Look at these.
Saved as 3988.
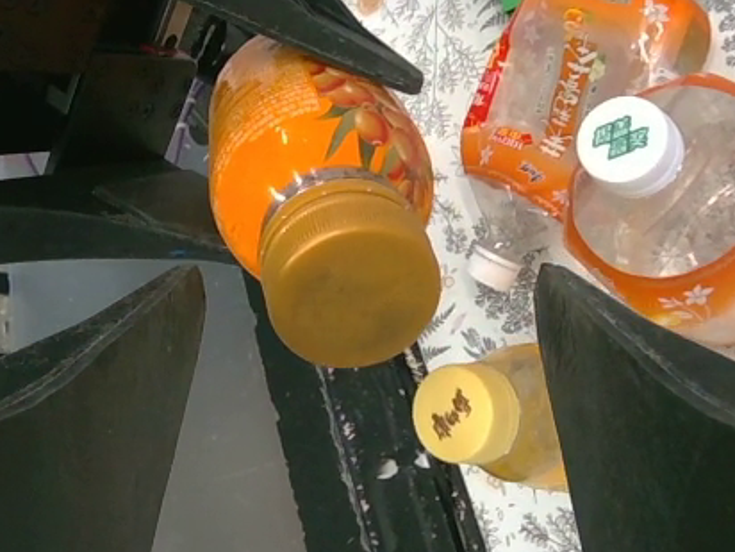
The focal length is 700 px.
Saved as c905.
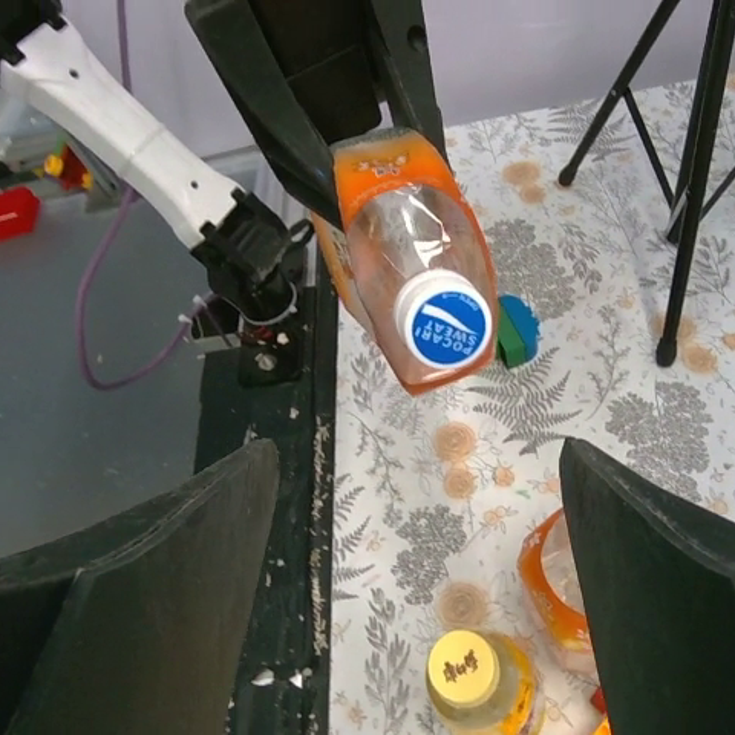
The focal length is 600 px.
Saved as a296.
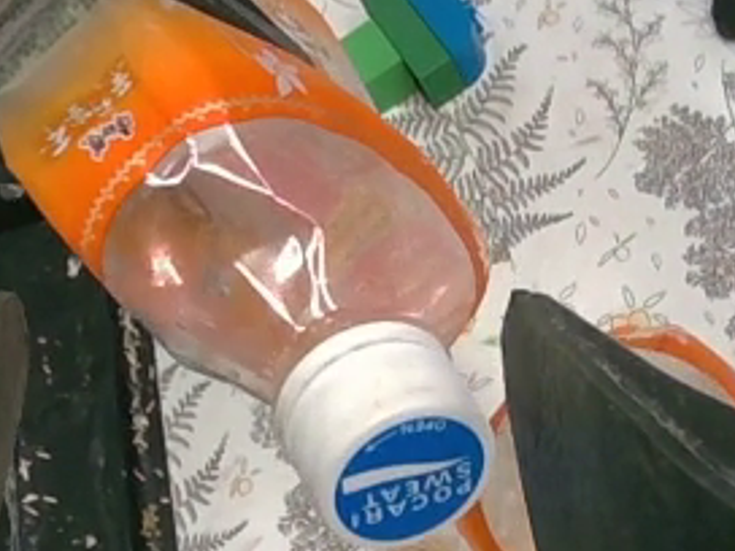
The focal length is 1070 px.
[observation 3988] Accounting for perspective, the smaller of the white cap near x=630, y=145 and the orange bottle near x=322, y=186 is the white cap.
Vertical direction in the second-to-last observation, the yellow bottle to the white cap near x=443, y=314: up.
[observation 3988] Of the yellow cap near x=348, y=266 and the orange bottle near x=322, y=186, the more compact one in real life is the yellow cap.
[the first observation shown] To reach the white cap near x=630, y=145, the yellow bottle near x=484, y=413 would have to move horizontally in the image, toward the right.
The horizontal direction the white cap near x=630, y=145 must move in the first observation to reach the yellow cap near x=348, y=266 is left.
